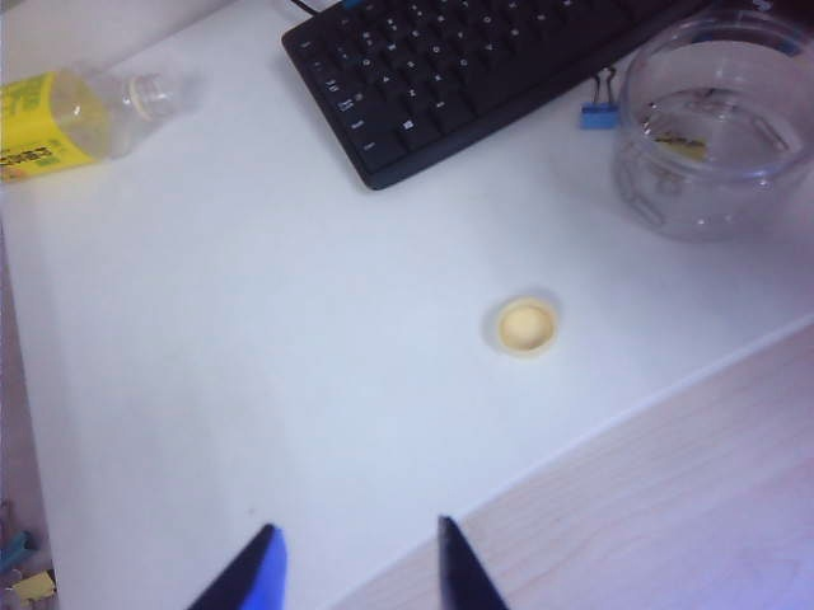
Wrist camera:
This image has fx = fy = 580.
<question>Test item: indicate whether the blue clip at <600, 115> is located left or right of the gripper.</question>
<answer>To reach the blue clip at <600, 115>, the hand has to go right.</answer>
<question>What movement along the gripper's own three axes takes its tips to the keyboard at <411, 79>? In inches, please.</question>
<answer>The end effector reaches the keyboard with its fingertips after moving 0.1 in right, 1.0 in up and 13.3 in forward.</answer>
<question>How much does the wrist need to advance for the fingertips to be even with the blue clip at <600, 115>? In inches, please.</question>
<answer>The along-axis distance from the fingertips to the blue clip at <600, 115> works out to 12.1 in.</answer>
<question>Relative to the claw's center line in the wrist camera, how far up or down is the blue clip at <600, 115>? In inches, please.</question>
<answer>The up/down offset of the blue clip at <600, 115> from the tool axis, in the gripper's own frame, is 0.4 in up.</answer>
